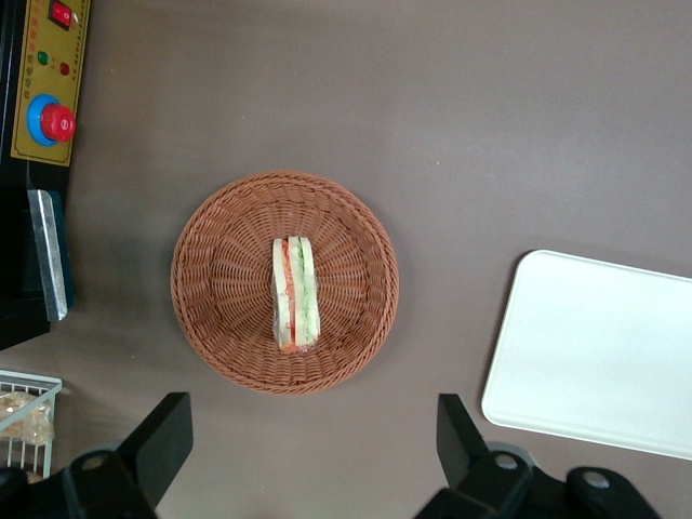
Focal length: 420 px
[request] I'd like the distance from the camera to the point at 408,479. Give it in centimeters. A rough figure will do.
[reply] 64 cm
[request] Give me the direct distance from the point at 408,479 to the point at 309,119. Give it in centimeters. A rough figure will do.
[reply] 55 cm
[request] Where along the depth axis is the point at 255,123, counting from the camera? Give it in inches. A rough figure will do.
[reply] 22 in
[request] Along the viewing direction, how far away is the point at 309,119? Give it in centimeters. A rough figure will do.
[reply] 56 cm
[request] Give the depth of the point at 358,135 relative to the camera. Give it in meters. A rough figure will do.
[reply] 0.56 m
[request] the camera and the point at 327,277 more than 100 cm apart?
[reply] No
